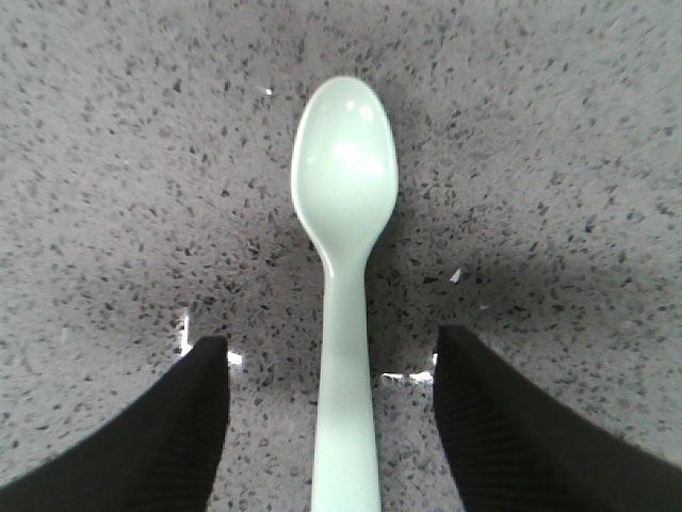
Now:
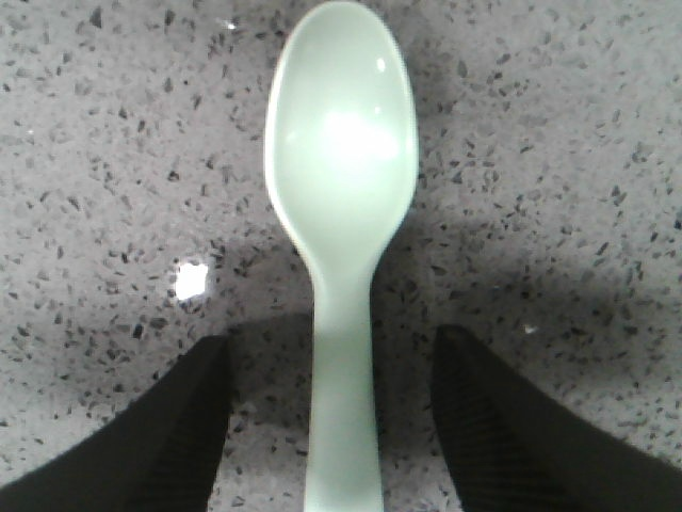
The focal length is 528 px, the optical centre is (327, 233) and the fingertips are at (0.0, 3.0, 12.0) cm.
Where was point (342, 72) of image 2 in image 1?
[345, 122]
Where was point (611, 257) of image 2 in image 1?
[540, 253]
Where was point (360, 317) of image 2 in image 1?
[358, 294]
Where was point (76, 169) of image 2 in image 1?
[156, 187]
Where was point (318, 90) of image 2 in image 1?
[328, 133]
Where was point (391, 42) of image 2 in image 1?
[378, 102]
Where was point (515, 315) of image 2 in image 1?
[472, 296]
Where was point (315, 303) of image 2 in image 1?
[325, 283]
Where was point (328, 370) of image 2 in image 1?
[333, 341]
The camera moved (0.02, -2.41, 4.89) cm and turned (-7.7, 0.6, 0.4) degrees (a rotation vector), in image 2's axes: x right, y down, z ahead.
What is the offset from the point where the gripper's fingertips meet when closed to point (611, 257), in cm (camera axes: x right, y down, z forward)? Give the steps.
Same point in image 1: (540, 253)
Lens distortion: small
Corrected for the turn = (540, 253) rotated by (7.7, -0.6, -0.4) degrees = (534, 180)
Disparity in x = 534 - 611 = -77 px
Pixels from centre = 534 - 327 = 207 px
Depth = (focal length * move right - pixels from centre * move ahead) / disparity = (528 * 0.02 - 207 * 4.89) / (-77) = (10.56 - 1012.23) / (-77) = -1001.67 / (-77) = 13.0 cm
Right of the camera = (x - centre x) * depth / focal length = (611 - 327) * 13.0 / 528 = 7.0 cm
Down from the camera = (y - centre y) * depth / focal length = (257 - 233) * 13.0 / 528 = 0.6 cm
From the fingertips = (right, down, depth) - fingertips = (7.0, 0.6, 13.0) - (0.0, 3.0, 12.0) = (7.0, -2.4, 1.0) cm
Between the fingers? no
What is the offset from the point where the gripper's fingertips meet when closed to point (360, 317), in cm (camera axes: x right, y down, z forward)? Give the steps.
Same point in image 1: (358, 294)
Lens distortion: small
Corrected for the turn = (358, 294) rotated by (7.7, -0.6, -0.4) degrees = (352, 223)
Disparity in y = 223 - 317 = -94 px
Pixels from centre = 223 - 233 = -10 px
Depth = (focal length * move down - pixels from centre * move ahead) / disparity = (528 * (-2.41) - (-10) * 4.89) / (-94) = (-1272.48 - (-48.9)) / (-94) = -1223.58 / (-94) = 13.0 cm
Right of the camera = (x - centre x) * depth / focal length = (360 - 327) * 13.0 / 528 = 0.8 cm
Down from the camera = (y - centre y) * depth / focal length = (317 - 233) * 13.0 / 528 = 2.1 cm
From the fingertips = (right, down, depth) - fingertips = (0.8, 2.1, 13.0) - (0.0, 3.0, 12.0) = (0.8, -0.9, 1.0) cm
Between the fingers? maybe
